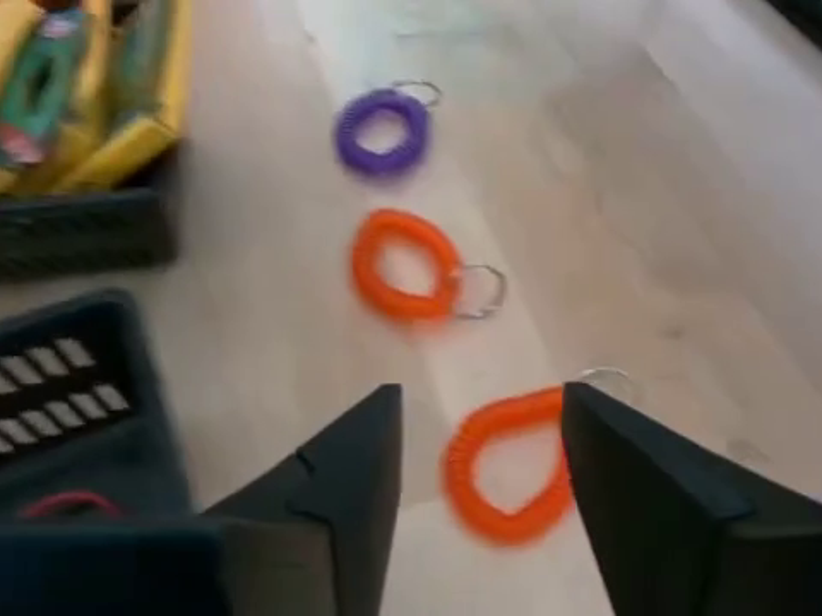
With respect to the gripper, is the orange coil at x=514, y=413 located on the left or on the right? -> Right.
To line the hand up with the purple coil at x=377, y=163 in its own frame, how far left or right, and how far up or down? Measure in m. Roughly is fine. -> 0.03 m left and 0.03 m up.
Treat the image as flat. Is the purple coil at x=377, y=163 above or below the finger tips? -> Above.
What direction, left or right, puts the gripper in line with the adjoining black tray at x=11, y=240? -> Left.
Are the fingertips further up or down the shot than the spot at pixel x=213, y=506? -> Up.
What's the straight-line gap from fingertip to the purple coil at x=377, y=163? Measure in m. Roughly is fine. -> 0.17 m.
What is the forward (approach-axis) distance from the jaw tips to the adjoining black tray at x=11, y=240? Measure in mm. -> 83 mm.
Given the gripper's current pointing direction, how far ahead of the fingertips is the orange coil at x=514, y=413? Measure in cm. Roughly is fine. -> 7 cm.
